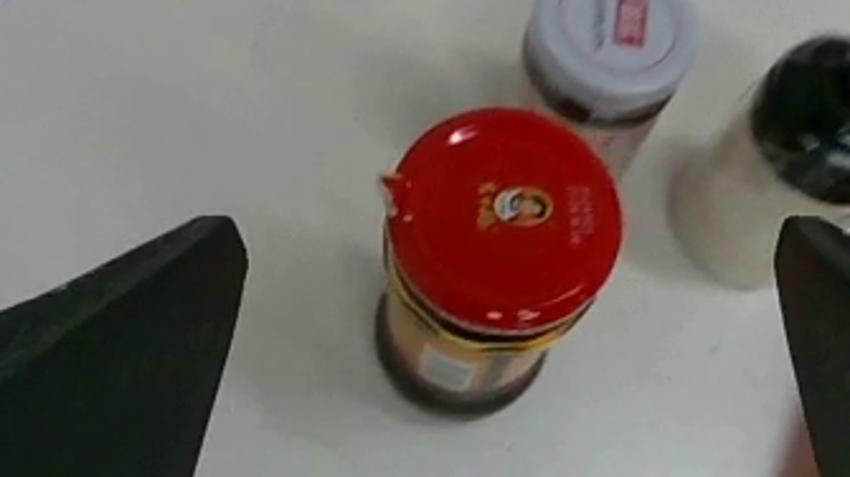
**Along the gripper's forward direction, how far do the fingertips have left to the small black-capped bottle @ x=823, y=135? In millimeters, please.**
Around 127mm

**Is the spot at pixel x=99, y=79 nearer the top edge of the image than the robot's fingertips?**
Yes

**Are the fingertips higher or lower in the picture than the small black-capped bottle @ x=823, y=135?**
Lower

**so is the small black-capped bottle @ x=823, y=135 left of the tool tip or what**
No

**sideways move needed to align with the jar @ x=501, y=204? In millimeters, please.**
Left: 5mm

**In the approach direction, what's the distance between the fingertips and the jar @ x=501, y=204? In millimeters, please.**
Around 73mm

